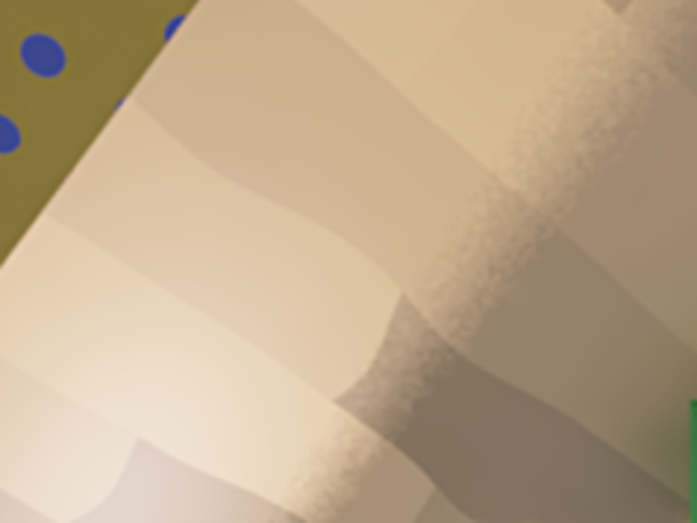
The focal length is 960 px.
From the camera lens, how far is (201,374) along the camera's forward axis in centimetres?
17.4

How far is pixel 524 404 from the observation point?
0.555 feet

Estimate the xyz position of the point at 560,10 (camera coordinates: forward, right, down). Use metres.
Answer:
(0.136, 0.030, -0.036)

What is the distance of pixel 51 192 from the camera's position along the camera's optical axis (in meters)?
0.161

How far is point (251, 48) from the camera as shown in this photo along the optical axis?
145mm

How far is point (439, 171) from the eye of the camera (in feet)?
0.492

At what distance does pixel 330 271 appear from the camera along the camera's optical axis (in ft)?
0.528

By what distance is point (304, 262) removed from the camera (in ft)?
0.528

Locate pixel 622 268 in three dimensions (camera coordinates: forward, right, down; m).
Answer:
(0.154, 0.045, 0.001)

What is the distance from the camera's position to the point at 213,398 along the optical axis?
0.579ft

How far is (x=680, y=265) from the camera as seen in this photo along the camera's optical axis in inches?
6.00
